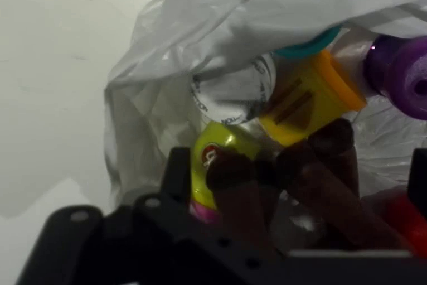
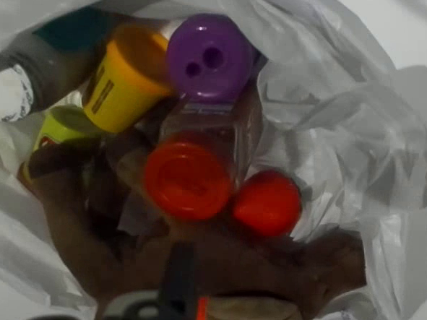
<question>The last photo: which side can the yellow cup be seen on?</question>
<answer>left</answer>
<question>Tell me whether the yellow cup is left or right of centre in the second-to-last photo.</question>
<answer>right</answer>
